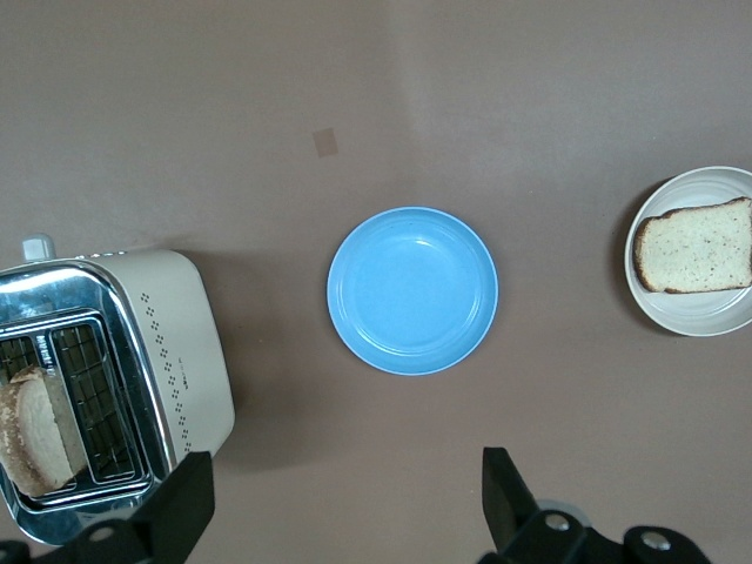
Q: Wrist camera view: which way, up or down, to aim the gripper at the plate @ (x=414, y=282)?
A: up
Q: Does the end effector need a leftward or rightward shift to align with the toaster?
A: left
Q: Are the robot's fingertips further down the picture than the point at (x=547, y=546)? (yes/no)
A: no
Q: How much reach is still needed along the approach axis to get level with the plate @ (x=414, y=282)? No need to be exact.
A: about 15 inches
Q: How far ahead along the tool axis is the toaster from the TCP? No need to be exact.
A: about 8 inches
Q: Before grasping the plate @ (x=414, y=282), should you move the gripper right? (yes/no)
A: yes
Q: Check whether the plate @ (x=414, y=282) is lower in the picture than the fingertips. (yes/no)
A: no
